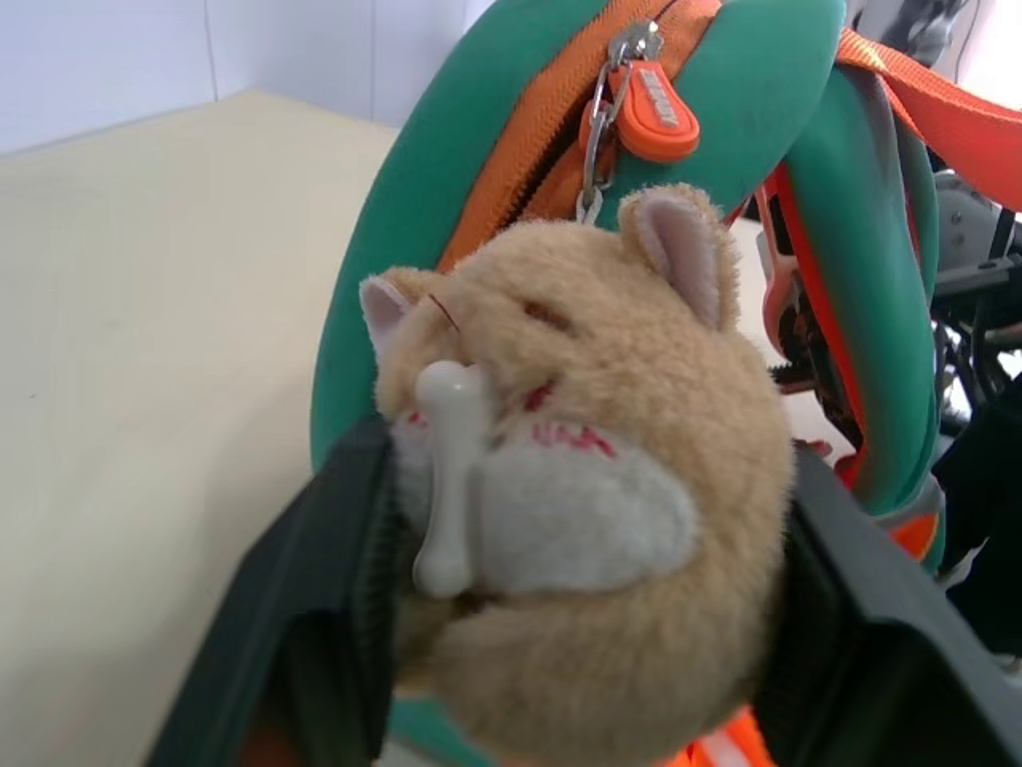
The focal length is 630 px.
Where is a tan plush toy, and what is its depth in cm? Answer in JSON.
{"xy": [590, 478], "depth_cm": 6.7}
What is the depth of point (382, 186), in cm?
12.4
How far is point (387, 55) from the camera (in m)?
0.853
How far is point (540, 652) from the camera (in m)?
0.065
